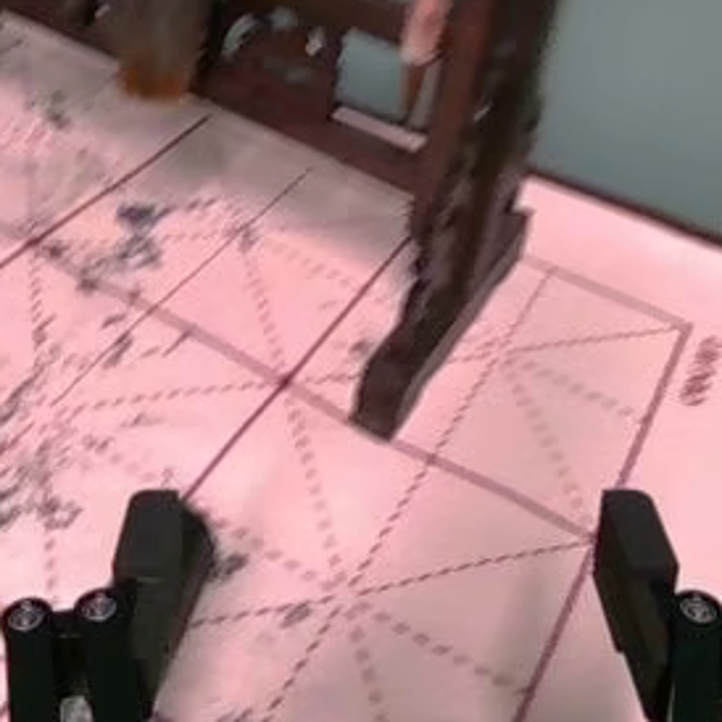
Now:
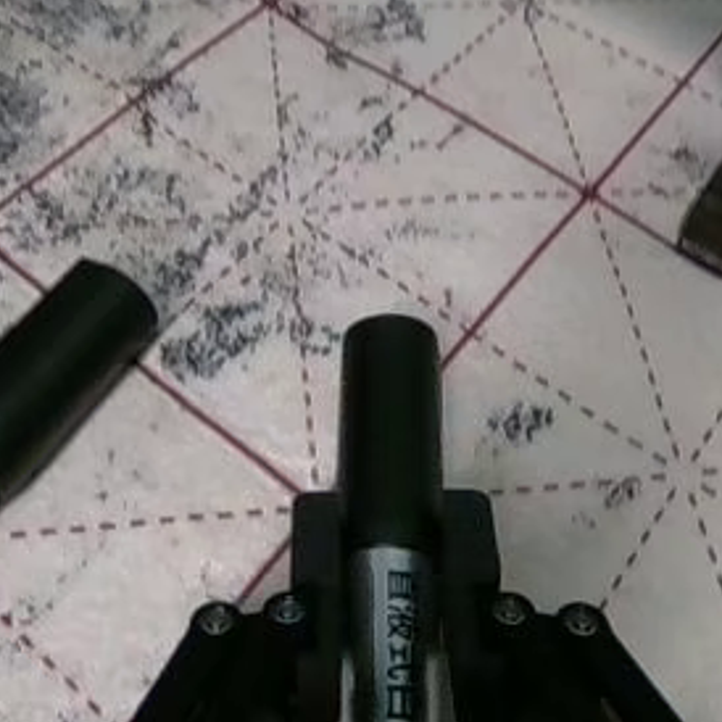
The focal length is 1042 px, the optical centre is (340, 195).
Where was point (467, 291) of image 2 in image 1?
[183, 467]
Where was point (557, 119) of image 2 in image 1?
[263, 325]
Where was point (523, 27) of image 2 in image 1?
[239, 252]
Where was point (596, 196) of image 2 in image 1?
[291, 384]
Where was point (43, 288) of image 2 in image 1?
out of view
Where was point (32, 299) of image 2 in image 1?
out of view
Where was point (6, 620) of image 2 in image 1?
out of view
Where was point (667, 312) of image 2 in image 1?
[340, 471]
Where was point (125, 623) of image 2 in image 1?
out of view
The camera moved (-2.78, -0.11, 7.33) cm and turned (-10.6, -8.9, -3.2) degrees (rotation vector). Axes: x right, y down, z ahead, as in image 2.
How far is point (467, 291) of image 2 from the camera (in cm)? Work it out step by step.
Match in image 1: (183, 467)
Lens distortion: small
Without the rotation = (183, 467) rotated by (10.6, 8.9, 3.2) degrees = (340, 262)
Disparity in x = 340 - 467 = -127 px
Pixels from centre = 340 - 340 = 0 px
Depth = (focal length * move right - pixels from centre * move ahead) / disparity = (1042 * (-2.78) - 0 * 7.33) / (-127) = (-2896.76 - 0) / (-127) = -2896.76 / (-127) = 22.8 cm
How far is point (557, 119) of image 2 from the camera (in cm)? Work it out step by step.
Match in image 1: (263, 325)
Lens distortion: small
Without the rotation = (263, 325) rotated by (10.6, 8.9, 3.2) degrees = (424, 131)
Disparity in x = 424 - 557 = -133 px
Pixels from centre = 424 - 340 = 84 px
Depth = (focal length * move right - pixels from centre * move ahead) / disparity = (1042 * (-2.78) - 84 * 7.33) / (-133) = (-2896.76 - 615.72) / (-133) = -3512.48 / (-133) = 26.4 cm
